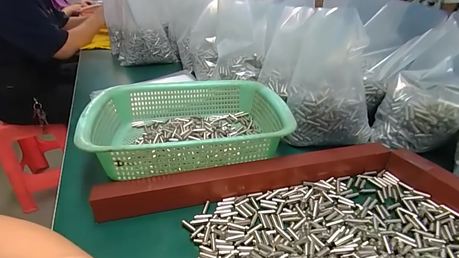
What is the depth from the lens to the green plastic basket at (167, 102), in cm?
43.1
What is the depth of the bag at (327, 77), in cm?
41.6
